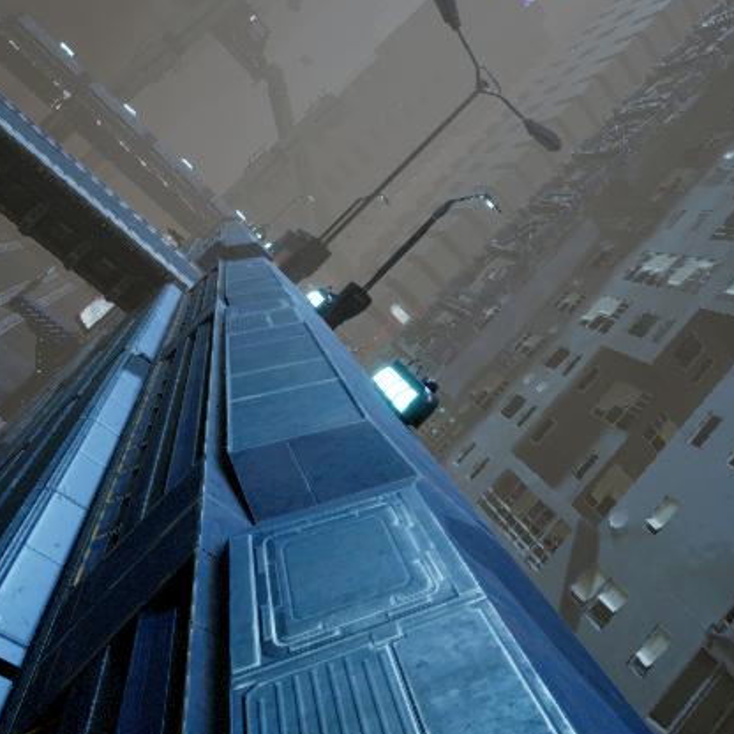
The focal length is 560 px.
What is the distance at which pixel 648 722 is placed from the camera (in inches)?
560

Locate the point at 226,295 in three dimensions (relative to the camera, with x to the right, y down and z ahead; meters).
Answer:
(-2.21, -1.22, 9.38)

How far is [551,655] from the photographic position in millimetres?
2277

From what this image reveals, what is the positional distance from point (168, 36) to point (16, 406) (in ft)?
136

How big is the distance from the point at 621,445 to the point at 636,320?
5462 mm

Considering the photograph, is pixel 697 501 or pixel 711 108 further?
pixel 711 108

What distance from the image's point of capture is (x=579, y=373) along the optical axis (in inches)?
927

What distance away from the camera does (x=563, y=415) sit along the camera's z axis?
942 inches

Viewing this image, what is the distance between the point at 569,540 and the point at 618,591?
244cm

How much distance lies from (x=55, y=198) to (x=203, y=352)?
35.6ft

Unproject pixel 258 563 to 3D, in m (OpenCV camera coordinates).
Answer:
(-0.45, 0.83, 2.67)

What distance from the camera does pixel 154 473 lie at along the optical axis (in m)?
4.46

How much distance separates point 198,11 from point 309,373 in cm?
6101

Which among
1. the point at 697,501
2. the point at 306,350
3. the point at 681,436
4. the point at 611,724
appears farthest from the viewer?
the point at 681,436

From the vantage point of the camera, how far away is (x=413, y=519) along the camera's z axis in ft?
9.09

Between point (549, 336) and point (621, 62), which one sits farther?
point (621, 62)

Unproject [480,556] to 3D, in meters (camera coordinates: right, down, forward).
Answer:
(0.58, 0.91, 2.87)

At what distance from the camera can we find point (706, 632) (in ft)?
45.9

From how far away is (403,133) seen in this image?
2934 inches

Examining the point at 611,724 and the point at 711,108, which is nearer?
the point at 611,724

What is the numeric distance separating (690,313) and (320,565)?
73.4 ft

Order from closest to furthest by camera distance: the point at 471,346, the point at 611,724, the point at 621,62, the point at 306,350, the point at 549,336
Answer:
1. the point at 611,724
2. the point at 306,350
3. the point at 549,336
4. the point at 471,346
5. the point at 621,62

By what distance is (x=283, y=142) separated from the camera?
190 feet
